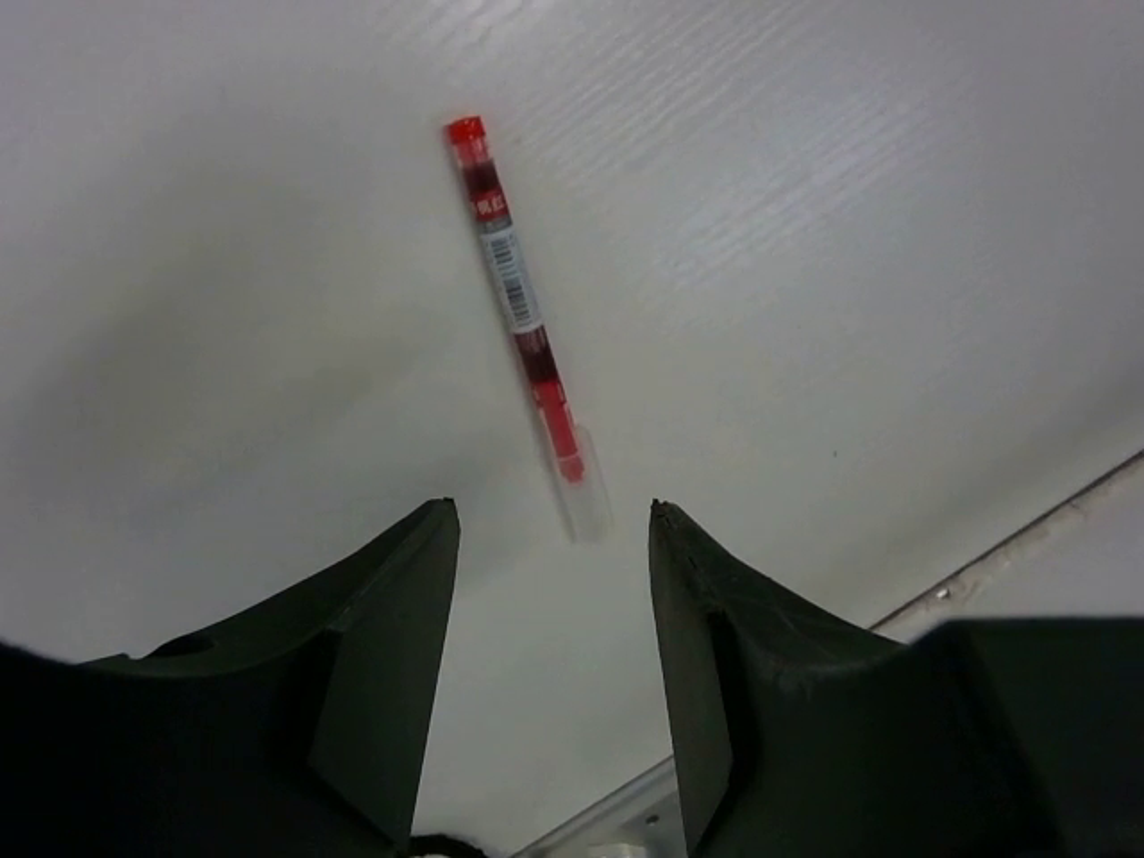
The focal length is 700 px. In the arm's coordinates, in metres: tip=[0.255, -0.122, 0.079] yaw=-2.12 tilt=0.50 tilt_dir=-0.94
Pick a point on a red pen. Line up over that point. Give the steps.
Red pen: at (581, 490)
Where the gripper would land: (505, 393)
Gap right in the picture ≈ 0.024 m
Gap up in the picture ≈ -0.039 m
Picture right, in the arm's axes = (cos(yaw), sin(yaw)) = (cos(-2.12), sin(-2.12)) = (-0.522, -0.853)
Picture up, in the arm's axes = (-sin(yaw), cos(yaw)) = (0.853, -0.522)
Move = gap right × picture right + gap up × picture up = 0.024 × (-0.522, -0.853) + (-0.039) × (0.853, -0.522) = (-0.046, 0.000) m
Goal = tip + move = (0.255, -0.122) + (-0.046, 0.000) = (0.209, -0.122) m
Length of the move = √((-0.046)² + 0.000²) = 0.046 m
Already lined up (within 0.02 m)? 0.046 ≥ 0.02, so no
